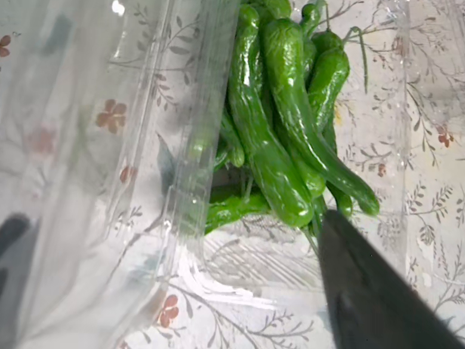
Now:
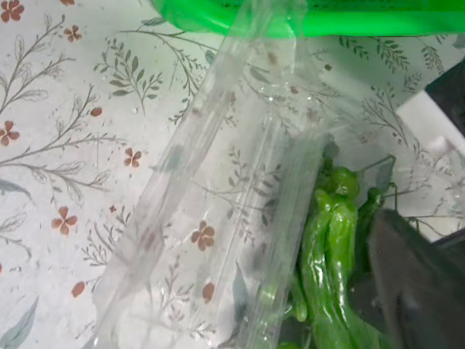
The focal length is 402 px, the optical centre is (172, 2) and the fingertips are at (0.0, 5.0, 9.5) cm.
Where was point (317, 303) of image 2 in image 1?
[253, 133]
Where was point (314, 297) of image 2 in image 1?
[248, 128]
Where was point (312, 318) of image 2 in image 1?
[249, 152]
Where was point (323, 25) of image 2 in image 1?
out of view
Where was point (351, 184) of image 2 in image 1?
[283, 5]
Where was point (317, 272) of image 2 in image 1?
[249, 100]
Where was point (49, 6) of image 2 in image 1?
out of view
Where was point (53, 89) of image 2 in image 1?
out of view
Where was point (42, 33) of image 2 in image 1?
out of view
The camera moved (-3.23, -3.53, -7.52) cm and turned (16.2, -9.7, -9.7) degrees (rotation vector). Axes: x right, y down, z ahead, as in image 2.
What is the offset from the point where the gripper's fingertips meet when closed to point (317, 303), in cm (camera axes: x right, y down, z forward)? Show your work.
In image 1: (253, 133)
Lens distortion: small, but non-square pixels can throw off triangulation
Depth by eye: about 24.8 cm
Right of the camera: about 9.0 cm
Down from the camera: about 17.4 cm
Offset = (right, down, depth) - fingertips = (9.0, 17.4, 24.8) - (0.0, 5.0, 9.5) = (9.0, 12.4, 15.3) cm
Would closing now pinch that exact spot? no
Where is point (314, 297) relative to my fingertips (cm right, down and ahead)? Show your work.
In image 1: (248, 128)
Lens distortion: small, but non-square pixels can throw off triangulation
Depth by eye: about 25.0 cm
Right of the camera: about 8.9 cm
Down from the camera: about 17.2 cm
Offset = (right, down, depth) - fingertips = (8.9, 17.2, 25.0) - (0.0, 5.0, 9.5) = (8.9, 12.2, 15.5) cm
Would closing now pinch that exact spot? no
